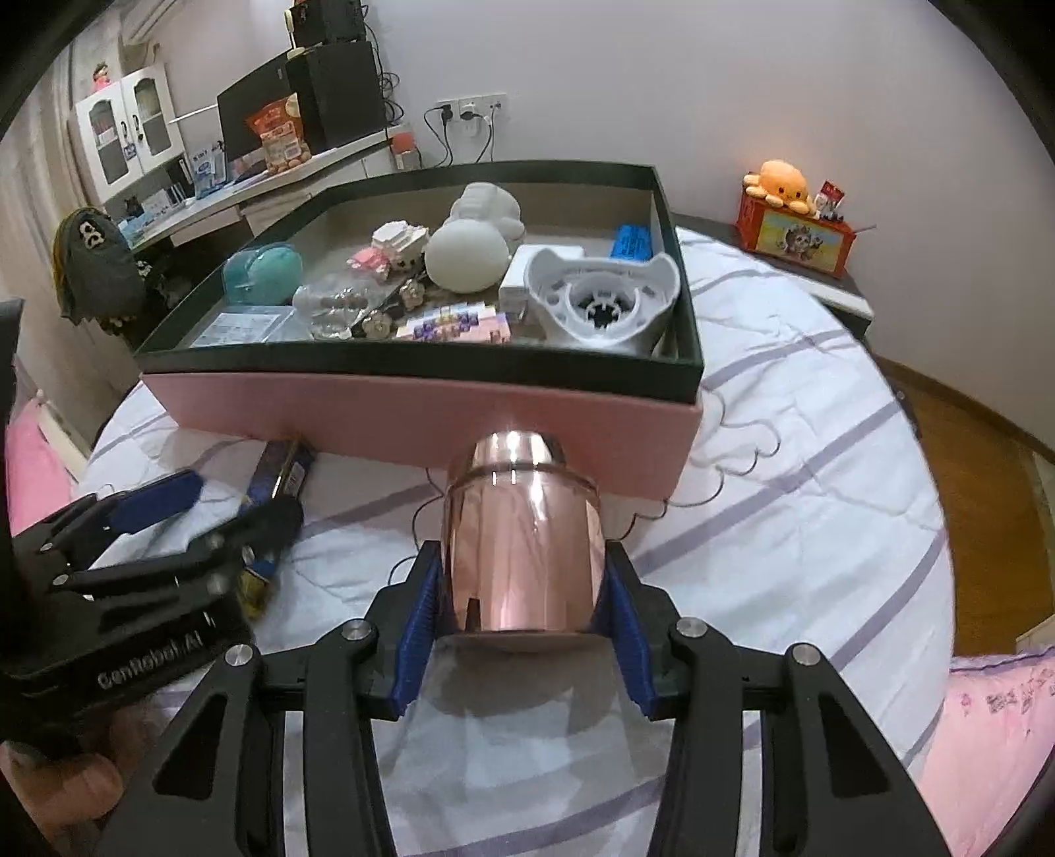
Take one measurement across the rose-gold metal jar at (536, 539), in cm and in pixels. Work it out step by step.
True size ~ 4.2 cm
Opposite edges: (444, 539), (603, 539)
Size in the image = 603 - 444 = 159 px
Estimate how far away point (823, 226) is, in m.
0.73
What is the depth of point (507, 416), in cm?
12.2
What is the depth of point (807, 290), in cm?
77.4
